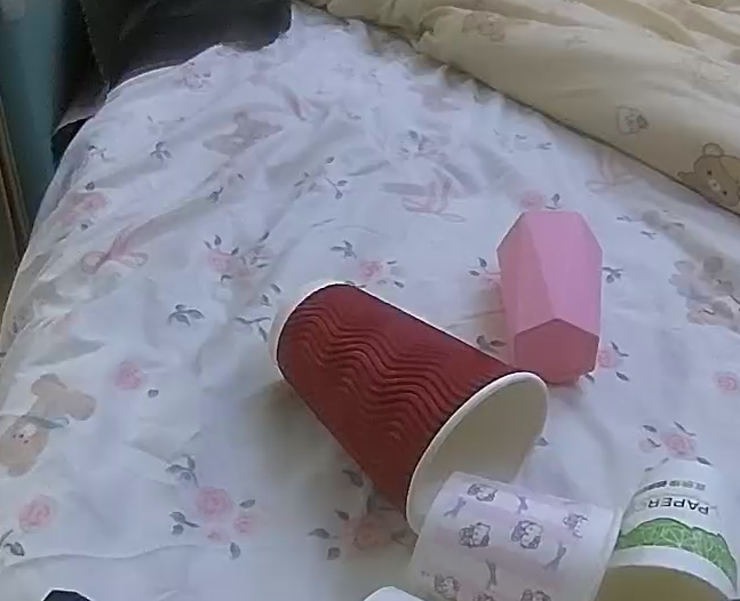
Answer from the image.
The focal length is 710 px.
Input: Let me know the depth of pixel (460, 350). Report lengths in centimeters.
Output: 30.5 centimeters
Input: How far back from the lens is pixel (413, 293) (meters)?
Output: 0.446 meters
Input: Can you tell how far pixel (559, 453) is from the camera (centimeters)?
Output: 35.2 centimeters
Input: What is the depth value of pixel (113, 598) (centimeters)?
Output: 26.7 centimeters
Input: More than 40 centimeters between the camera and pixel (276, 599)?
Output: no
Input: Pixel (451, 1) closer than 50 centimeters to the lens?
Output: no
